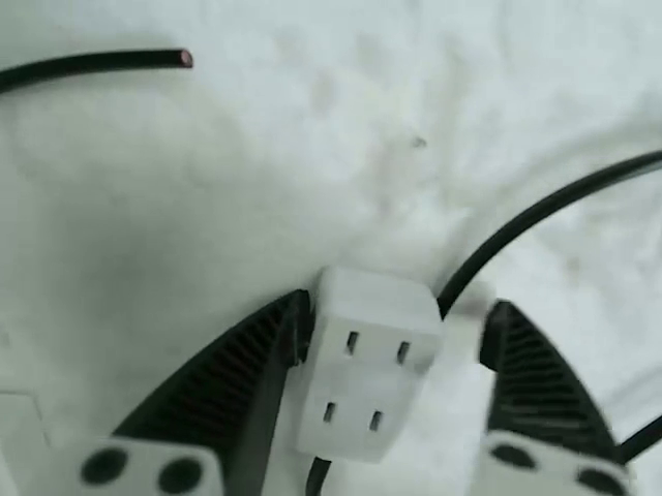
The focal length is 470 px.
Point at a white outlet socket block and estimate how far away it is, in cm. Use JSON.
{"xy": [367, 372], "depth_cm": 12.6}
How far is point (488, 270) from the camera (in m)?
0.132
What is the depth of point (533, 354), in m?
0.105
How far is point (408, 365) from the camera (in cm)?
12.5
